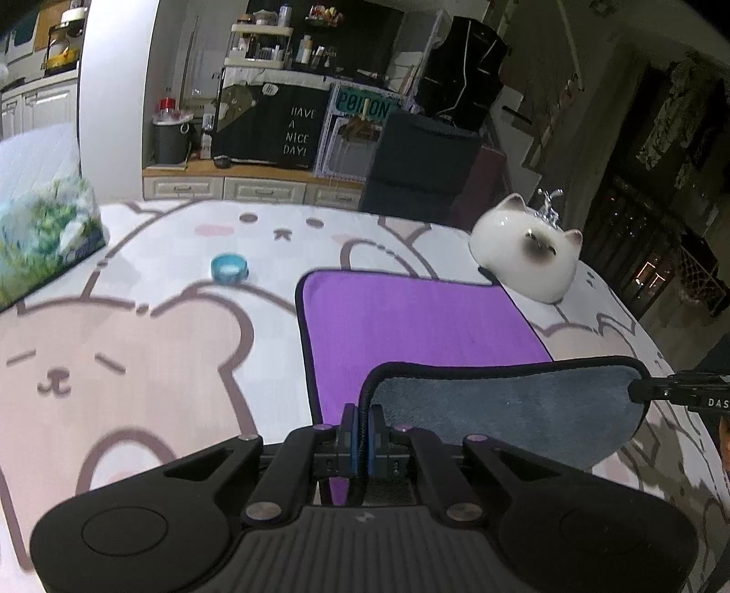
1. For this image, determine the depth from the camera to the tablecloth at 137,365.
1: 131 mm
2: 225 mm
2
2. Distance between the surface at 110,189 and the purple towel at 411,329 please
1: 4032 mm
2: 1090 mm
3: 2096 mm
3
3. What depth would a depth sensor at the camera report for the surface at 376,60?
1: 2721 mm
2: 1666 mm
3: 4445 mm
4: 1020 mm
2
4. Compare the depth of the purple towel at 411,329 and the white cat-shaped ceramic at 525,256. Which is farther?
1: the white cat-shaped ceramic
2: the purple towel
1
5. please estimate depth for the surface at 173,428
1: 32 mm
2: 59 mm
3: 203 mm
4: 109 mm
3
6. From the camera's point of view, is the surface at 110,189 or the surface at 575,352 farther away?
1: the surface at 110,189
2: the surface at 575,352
1
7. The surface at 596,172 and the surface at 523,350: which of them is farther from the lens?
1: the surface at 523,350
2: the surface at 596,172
2
